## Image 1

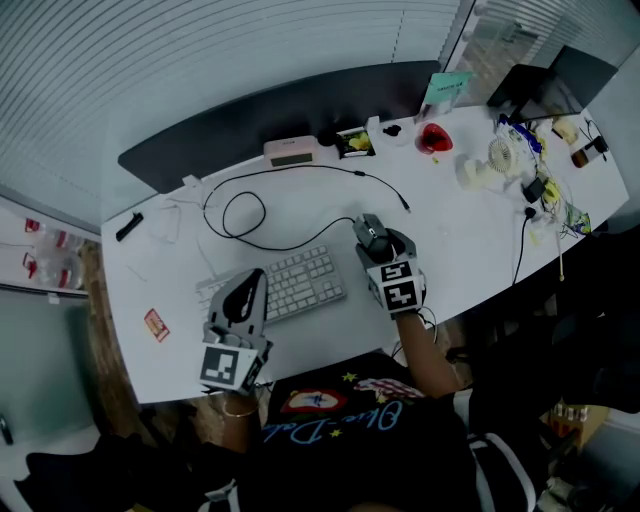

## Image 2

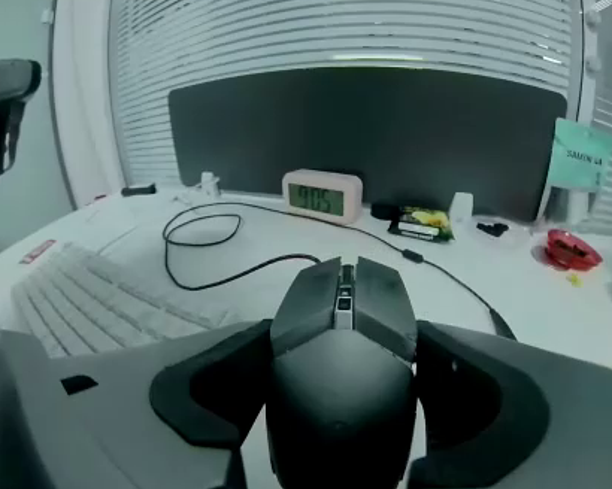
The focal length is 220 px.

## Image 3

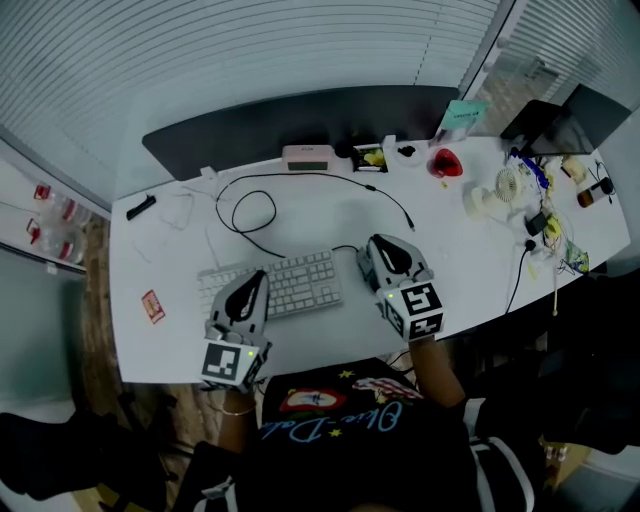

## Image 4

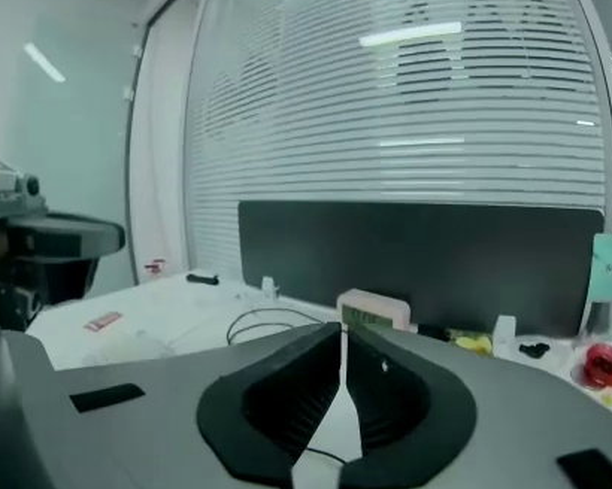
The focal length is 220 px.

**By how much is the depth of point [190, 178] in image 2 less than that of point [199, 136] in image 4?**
253 mm

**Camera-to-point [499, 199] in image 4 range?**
329 mm

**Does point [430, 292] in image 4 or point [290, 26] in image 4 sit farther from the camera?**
Point [290, 26] in image 4

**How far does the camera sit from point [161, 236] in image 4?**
1690 mm

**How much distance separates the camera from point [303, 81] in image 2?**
322 mm

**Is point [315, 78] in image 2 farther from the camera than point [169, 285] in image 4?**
Nope

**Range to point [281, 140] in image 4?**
582 mm

